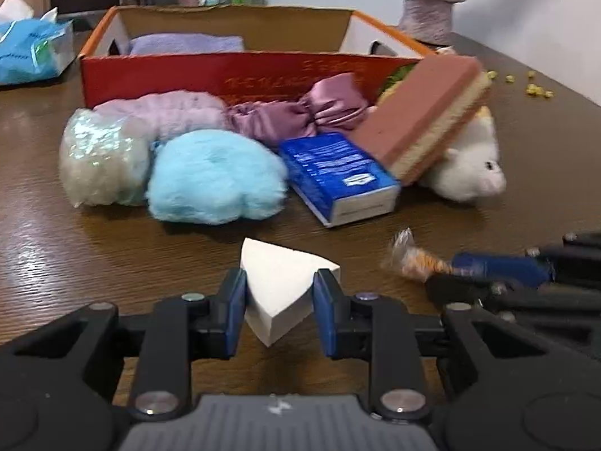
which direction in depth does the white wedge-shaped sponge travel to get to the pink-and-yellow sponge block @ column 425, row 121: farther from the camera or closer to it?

farther

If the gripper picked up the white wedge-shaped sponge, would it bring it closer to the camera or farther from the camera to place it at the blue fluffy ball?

farther

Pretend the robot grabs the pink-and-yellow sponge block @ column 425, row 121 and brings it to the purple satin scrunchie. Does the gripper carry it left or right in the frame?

left

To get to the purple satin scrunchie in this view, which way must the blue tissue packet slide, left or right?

right

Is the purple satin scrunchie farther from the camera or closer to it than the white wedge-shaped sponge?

farther

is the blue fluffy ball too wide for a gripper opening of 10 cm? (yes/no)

no

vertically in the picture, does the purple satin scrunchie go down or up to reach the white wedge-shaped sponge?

down

